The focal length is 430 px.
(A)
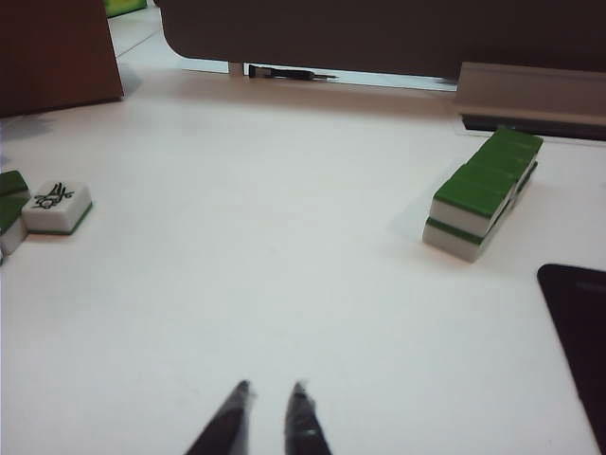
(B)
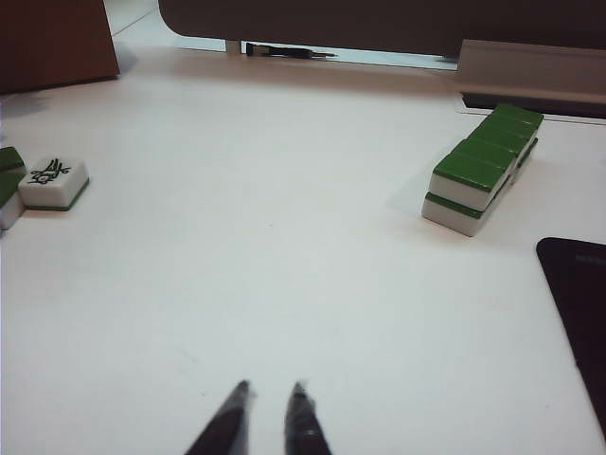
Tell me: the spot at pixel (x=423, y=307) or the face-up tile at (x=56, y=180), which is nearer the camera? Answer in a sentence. The spot at pixel (x=423, y=307) is closer to the camera.
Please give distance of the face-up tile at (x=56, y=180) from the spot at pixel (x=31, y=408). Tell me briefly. About 17.5cm.
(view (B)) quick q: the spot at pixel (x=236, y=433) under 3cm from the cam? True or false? false
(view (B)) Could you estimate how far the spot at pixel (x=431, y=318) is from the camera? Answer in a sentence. I'd say 26.4cm.
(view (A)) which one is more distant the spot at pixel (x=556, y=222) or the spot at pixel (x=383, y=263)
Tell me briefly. The spot at pixel (x=556, y=222), I'd say.
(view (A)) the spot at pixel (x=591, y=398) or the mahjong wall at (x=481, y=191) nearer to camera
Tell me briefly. the spot at pixel (x=591, y=398)
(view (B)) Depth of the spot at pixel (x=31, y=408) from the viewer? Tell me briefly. Around 20.6cm.
